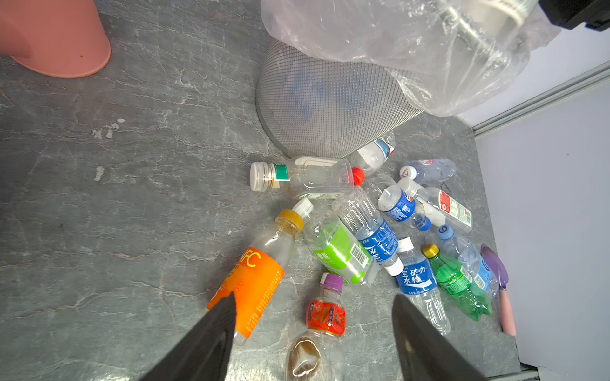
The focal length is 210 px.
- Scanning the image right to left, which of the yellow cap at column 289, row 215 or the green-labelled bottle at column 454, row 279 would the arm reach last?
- The yellow cap.
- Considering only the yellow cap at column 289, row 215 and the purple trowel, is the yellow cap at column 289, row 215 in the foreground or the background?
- The foreground.
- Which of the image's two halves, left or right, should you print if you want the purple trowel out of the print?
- Left.
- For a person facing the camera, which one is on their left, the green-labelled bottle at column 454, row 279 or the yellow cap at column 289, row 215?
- The green-labelled bottle.
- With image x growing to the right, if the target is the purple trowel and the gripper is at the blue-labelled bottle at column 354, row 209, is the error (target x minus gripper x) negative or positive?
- Positive.
